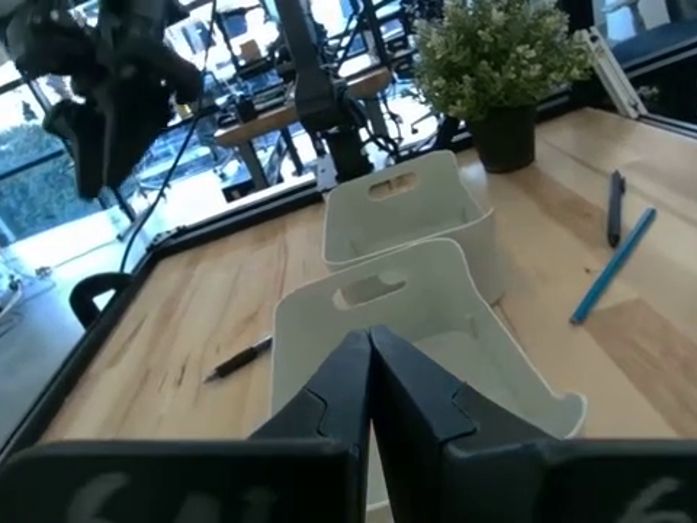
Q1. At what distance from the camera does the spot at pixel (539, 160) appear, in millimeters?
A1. 619 mm

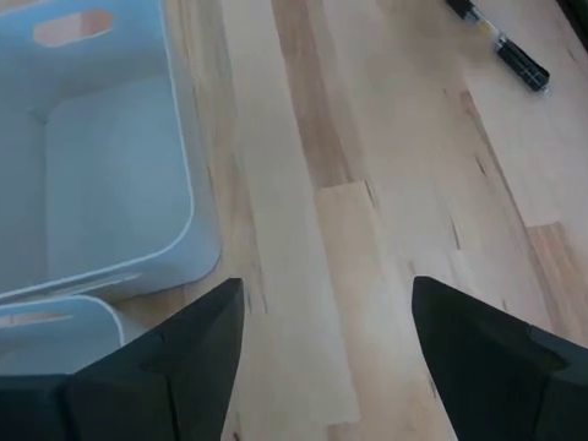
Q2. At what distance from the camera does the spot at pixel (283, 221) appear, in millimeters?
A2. 278 mm

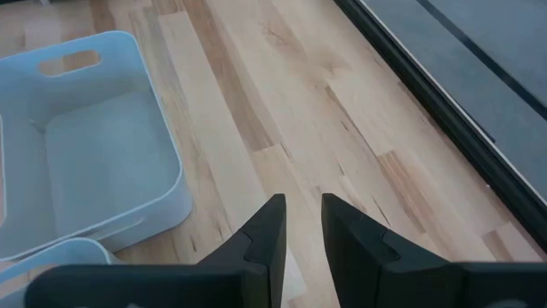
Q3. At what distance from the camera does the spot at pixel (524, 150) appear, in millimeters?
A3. 1377 mm

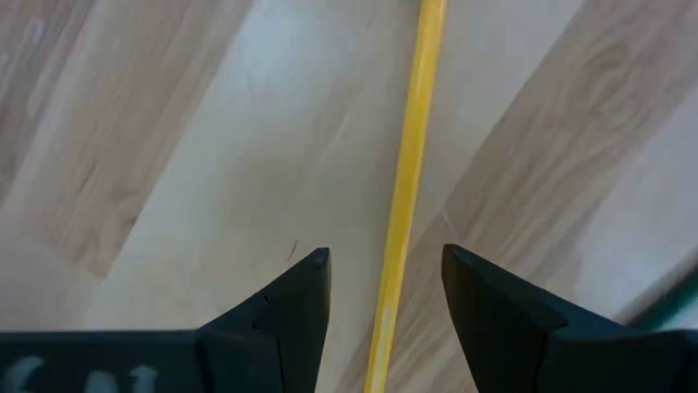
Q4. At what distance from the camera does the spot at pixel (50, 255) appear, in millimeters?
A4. 134 mm

